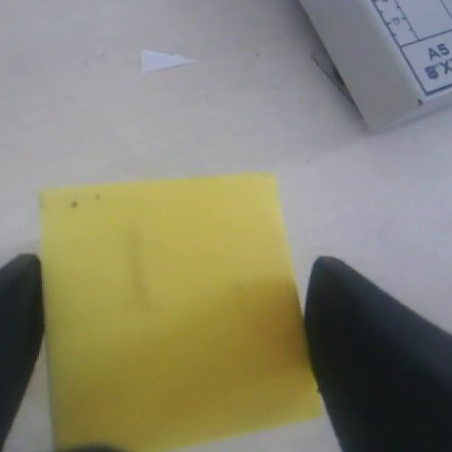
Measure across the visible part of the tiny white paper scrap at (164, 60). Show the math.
Actual span ≈ 2.1 cm
Edge pixels: (141, 60), (195, 60)
Span in pixels = 195 − 141 = 54 px
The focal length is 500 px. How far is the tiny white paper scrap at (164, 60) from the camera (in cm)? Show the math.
Depth = focal length × actual span / span in pixels = 500 × 2.1 / 54 = 19.4 cm
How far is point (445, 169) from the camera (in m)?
0.201
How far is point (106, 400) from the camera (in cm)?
10.8
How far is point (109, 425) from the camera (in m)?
0.106
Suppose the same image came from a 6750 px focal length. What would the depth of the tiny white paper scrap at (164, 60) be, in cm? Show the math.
Depth = focal length × actual span / span in pixels = 6750 × 2.1 / 54 = 262.5 cm
